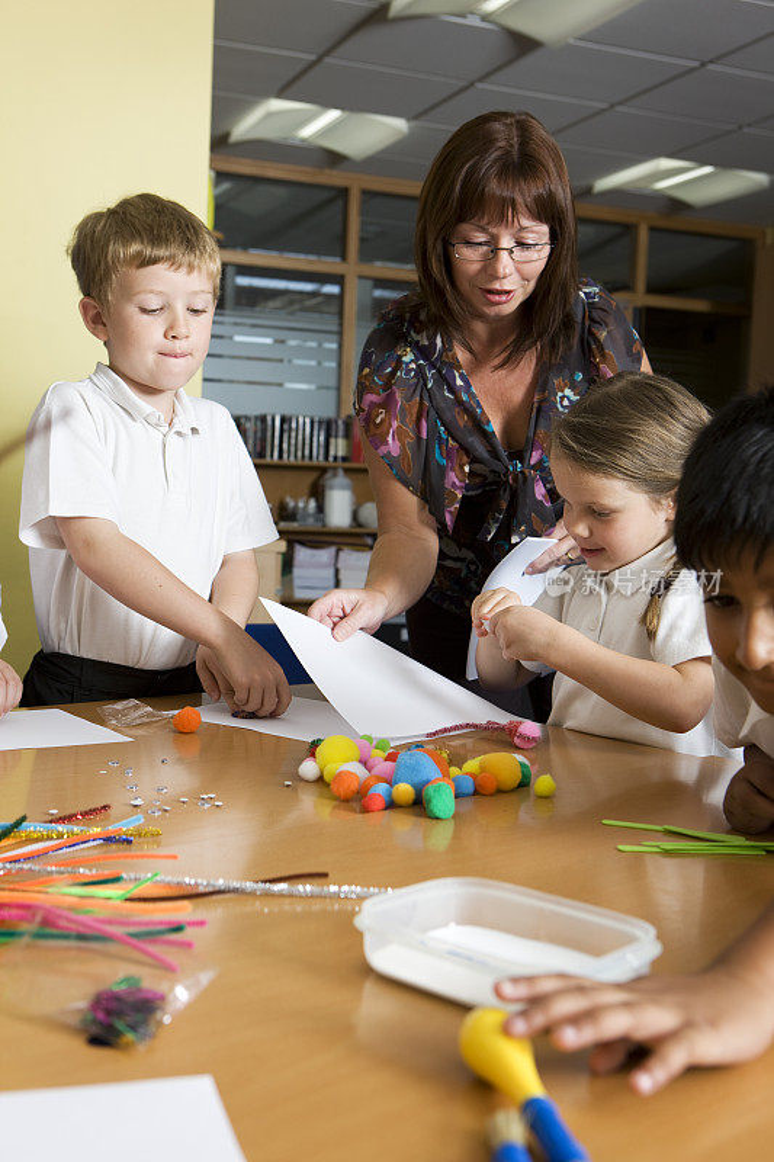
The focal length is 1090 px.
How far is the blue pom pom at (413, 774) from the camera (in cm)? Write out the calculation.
Endpoints: (398, 756), (440, 777)
Real size ≈ 4.3 cm
Size in the image = √((440 - 398)² + (777 - 756)²) = 47 px
Distance = focal length · real size / size in the image = 1090 · 4.3 / 47 = 99.7 cm
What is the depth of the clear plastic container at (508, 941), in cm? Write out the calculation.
Endpoints: (361, 941), (659, 941)
Real size ≈ 16.8 cm
Size in the image = 659 - 361 = 298 px
Distance = focal length · real size / size in the image = 1090 · 16.8 / 298 = 61.4 cm
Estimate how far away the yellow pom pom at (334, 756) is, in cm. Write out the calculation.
Endpoints: (318, 767), (354, 741)
Real size ≈ 4.4 cm
Size in the image = √((354 - 318)² + (767 - 741)²) = 44 px
Distance = focal length · real size / size in the image = 1090 · 4.4 / 44 = 109.0 cm
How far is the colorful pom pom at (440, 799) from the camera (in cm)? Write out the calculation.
Endpoints: (439, 778), (439, 820)
Real size ≈ 3.6 cm
Size in the image = 820 - 778 = 42 px
Distance = focal length · real size / size in the image = 1090 · 3.6 / 42 = 93.4 cm
